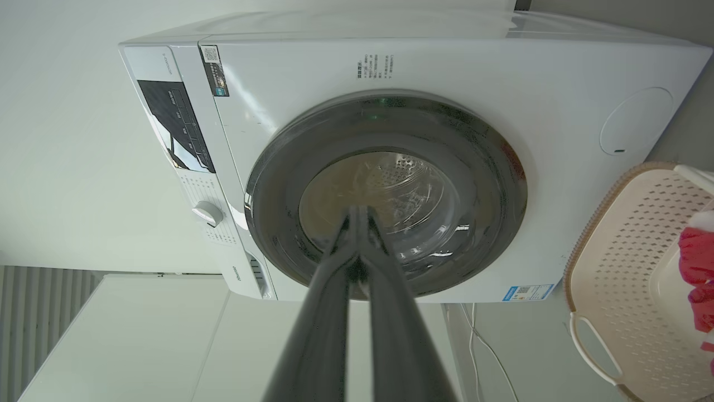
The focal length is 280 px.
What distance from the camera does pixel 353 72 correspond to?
1.221ft

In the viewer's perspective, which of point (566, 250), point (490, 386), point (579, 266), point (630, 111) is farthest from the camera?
point (490, 386)

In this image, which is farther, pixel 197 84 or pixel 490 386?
pixel 490 386

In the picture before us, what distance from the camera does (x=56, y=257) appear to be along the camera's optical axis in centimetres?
142.5

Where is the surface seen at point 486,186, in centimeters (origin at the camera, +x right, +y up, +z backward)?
(22.2, 2.1, -46.0)

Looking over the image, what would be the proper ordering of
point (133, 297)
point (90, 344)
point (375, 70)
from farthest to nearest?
point (133, 297), point (90, 344), point (375, 70)

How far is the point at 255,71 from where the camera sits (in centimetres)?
37.0

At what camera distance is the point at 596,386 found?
1.885 feet

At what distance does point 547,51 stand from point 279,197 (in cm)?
45.9

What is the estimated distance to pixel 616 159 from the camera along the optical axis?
0.47 metres

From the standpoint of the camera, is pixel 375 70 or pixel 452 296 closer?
pixel 375 70

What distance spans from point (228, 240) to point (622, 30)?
2.740 ft

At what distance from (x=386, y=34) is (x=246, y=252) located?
49.8 cm

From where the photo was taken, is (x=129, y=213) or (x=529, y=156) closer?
(x=529, y=156)

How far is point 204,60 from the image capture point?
1.188 ft

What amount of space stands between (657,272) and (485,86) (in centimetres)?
44.2

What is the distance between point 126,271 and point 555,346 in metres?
1.98

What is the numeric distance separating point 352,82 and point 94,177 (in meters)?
1.31

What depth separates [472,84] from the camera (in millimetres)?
388

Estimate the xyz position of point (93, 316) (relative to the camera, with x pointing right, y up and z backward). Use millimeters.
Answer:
(-1330, -602, -1351)

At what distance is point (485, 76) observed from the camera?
38.2 centimetres

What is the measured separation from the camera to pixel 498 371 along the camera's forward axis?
1.00 m

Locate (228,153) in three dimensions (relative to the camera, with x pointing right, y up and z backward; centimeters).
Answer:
(-20.6, 7.4, -45.2)
